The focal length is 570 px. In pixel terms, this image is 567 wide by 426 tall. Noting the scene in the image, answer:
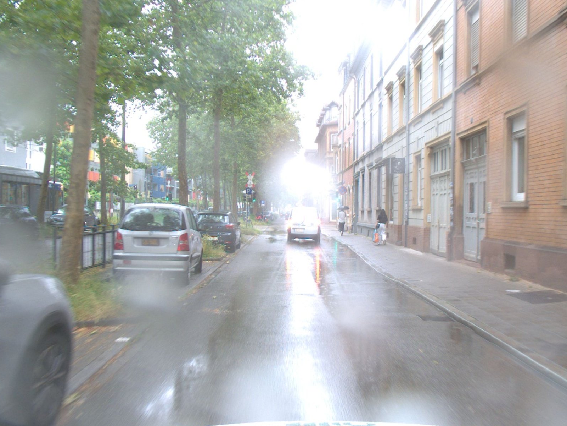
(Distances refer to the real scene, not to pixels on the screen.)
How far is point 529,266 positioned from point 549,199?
146cm

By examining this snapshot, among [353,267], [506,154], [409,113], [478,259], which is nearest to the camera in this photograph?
[506,154]

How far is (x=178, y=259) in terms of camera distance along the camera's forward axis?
445 inches

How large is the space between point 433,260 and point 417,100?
7.49 metres

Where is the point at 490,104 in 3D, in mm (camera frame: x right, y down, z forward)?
(5139, -2564, 14014)

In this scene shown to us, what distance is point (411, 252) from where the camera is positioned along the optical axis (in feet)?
67.0

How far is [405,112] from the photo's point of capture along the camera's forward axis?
2463cm

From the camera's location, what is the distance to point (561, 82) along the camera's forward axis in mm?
10465

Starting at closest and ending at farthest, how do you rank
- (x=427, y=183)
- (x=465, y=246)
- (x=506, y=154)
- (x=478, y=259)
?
(x=506, y=154)
(x=478, y=259)
(x=465, y=246)
(x=427, y=183)

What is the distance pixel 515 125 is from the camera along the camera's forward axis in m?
12.9

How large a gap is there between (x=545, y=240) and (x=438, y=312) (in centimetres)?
352

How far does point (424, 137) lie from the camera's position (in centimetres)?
2055

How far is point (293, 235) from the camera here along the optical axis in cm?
2941

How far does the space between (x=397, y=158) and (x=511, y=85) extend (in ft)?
34.8

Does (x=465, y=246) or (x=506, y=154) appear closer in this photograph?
(x=506, y=154)

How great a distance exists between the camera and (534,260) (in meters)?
11.3

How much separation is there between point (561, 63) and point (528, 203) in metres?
2.71

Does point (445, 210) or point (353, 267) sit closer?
point (445, 210)

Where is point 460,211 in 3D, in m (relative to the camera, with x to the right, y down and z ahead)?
(5.14, -0.04, 16.45)

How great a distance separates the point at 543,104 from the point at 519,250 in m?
2.91

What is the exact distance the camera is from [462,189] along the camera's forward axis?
53.9ft

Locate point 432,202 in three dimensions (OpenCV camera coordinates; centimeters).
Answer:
(532, -34, 2018)
